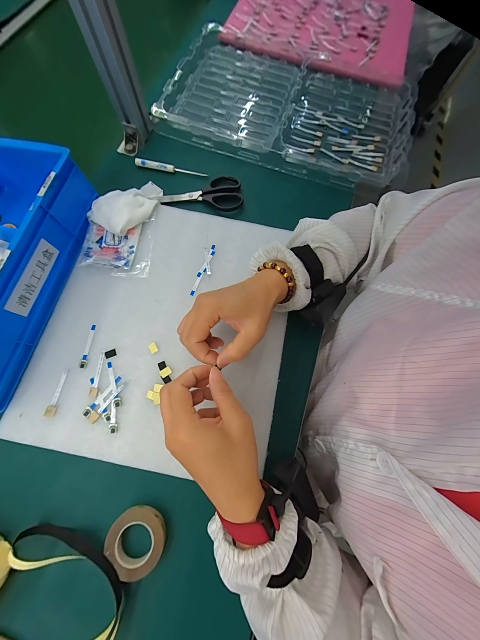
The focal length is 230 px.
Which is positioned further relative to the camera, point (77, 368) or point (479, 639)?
point (77, 368)

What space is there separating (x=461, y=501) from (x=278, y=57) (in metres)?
0.78

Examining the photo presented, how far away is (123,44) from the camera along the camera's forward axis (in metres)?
0.33

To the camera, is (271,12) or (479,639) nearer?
(479,639)

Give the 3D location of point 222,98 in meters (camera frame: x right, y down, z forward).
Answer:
(-0.036, -0.456, 0.473)

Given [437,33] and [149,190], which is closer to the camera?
[149,190]

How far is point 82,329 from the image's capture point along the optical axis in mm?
322

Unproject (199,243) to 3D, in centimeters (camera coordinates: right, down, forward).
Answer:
(-6.4, -12.3, 36.9)

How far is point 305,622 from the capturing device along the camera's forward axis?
18.7 cm

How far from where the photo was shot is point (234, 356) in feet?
0.80

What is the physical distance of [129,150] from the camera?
0.43m

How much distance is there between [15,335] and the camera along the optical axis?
288 mm

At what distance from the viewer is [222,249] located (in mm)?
370

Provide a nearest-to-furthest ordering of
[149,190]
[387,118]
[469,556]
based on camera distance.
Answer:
[469,556], [149,190], [387,118]

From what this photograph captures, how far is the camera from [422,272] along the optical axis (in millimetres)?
227

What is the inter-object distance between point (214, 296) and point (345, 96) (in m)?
0.54

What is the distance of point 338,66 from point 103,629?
0.95 metres

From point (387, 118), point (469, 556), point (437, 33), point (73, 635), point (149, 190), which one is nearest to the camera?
point (469, 556)

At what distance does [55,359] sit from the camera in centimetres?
31.1

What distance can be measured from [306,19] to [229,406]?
32.73 inches

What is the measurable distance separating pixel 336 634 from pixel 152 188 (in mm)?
601

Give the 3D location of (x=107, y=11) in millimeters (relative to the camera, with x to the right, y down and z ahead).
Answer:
(-172, -401, 298)

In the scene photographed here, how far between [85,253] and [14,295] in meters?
0.10
